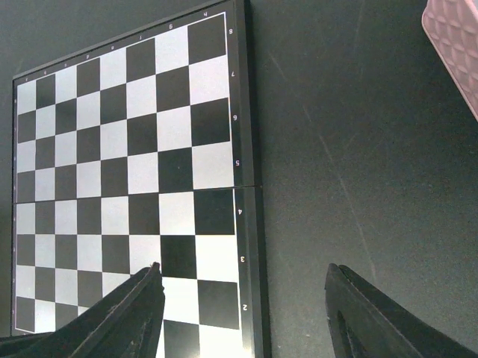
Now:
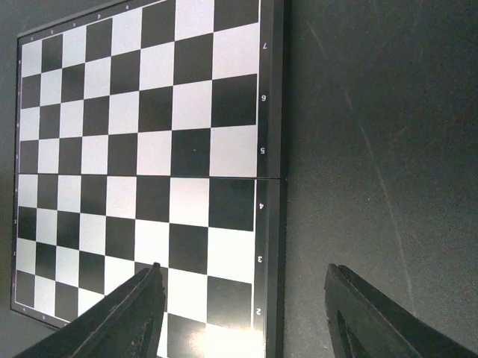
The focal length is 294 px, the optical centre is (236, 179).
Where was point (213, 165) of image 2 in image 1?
[196, 179]
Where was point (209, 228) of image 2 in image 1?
[196, 236]
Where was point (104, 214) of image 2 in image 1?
[99, 233]
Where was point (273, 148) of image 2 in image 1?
[246, 160]
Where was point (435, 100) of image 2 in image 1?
[376, 109]
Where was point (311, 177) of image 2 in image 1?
[282, 183]
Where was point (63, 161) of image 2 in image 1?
[59, 188]
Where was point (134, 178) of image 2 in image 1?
[126, 197]
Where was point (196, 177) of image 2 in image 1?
[181, 192]
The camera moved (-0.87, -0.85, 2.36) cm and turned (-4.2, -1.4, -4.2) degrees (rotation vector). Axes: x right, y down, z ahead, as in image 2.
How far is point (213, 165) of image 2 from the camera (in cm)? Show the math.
Same point in image 1: (196, 179)
Lens distortion: small
Corrected for the turn = (196, 179) rotated by (4.2, 1.4, 4.2) degrees = (204, 155)
Shift in y = 155 - 165 = -10 px
Pixels from centre = 155 - 179 = -24 px
Depth = (focal length * move down - pixels from centre * move ahead) / shift = (294 * (-0.85) - (-24) * 2.36) / (-10) = (-249.9 - (-56.64)) / (-10) = -193.26 / (-10) = 19.3 cm
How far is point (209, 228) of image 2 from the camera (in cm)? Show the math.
Same point in image 1: (196, 236)
Lens distortion: small
Corrected for the turn = (196, 236) rotated by (4.2, 1.4, 4.2) degrees = (200, 211)
Shift in y = 211 - 228 = -17 px
Pixels from centre = 211 - 179 = 32 px
Depth = (focal length * move down - pixels from centre * move ahead) / shift = (294 * (-0.85) - 32 * 2.36) / (-17) = (-249.9 - 75.52) / (-17) = -325.42 / (-17) = 19.1 cm
